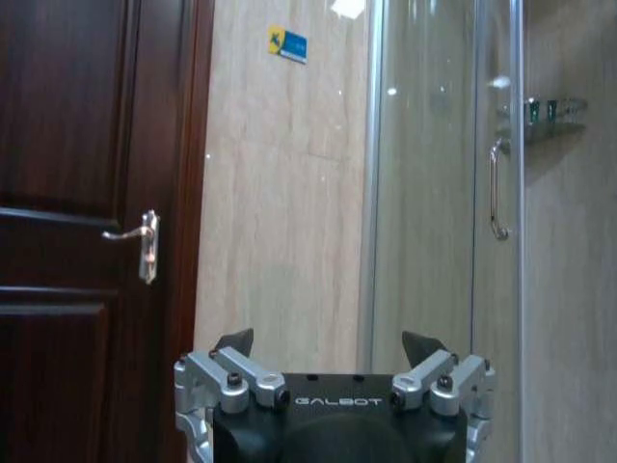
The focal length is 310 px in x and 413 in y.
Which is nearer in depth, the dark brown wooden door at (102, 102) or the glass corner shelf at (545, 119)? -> dark brown wooden door
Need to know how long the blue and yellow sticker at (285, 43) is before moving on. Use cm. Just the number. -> 11.4
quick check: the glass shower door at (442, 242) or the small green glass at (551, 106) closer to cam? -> glass shower door
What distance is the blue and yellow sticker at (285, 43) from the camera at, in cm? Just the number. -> 91.6
